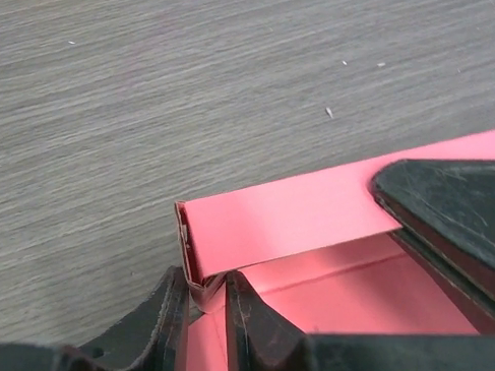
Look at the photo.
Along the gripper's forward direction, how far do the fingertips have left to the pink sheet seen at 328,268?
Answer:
0.028 m
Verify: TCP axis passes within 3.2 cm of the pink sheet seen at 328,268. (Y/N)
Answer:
N
